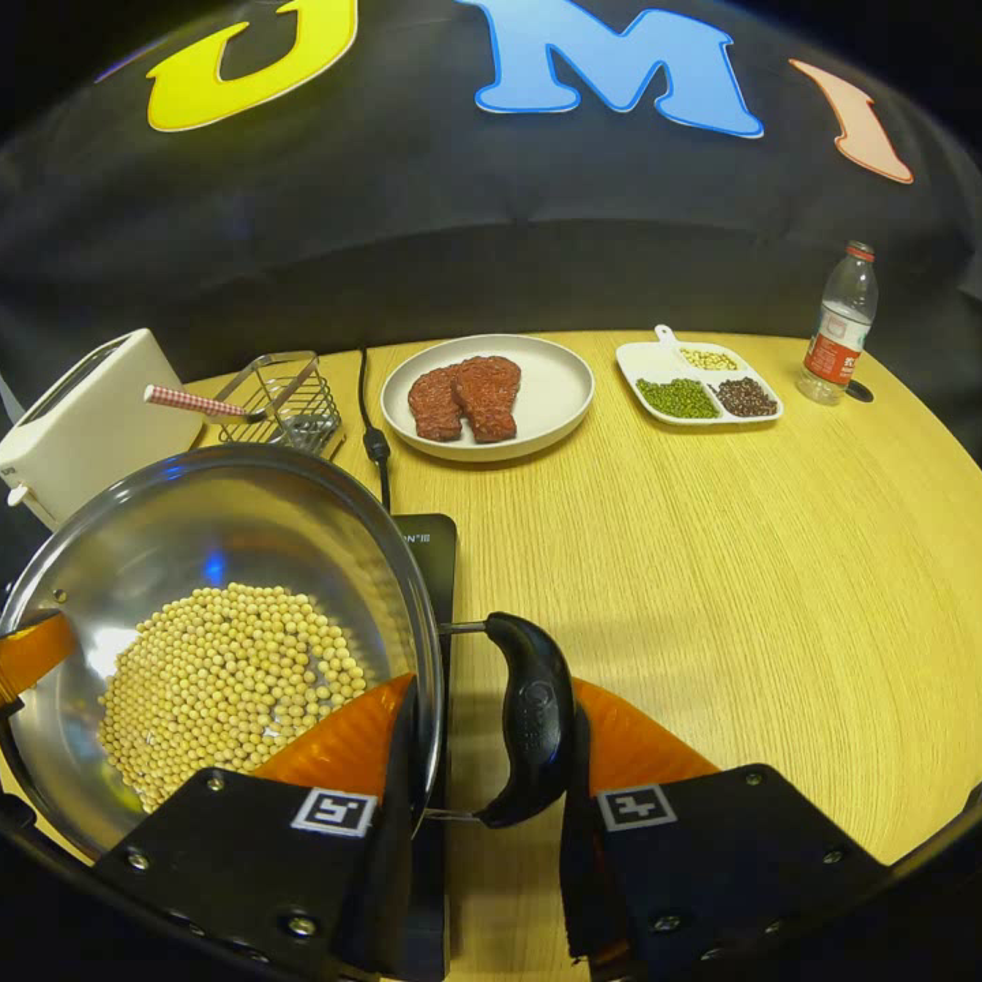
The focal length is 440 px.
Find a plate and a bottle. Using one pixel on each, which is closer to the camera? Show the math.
Plate: pixel (555, 397), depth ≈ 41.0 cm
Bottle: pixel (828, 356), depth ≈ 33.4 cm
Comparison: 33.4 < 41.0
Closer: bottle
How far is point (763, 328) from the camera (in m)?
0.481
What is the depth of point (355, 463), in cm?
38.3
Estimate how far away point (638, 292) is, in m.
0.465
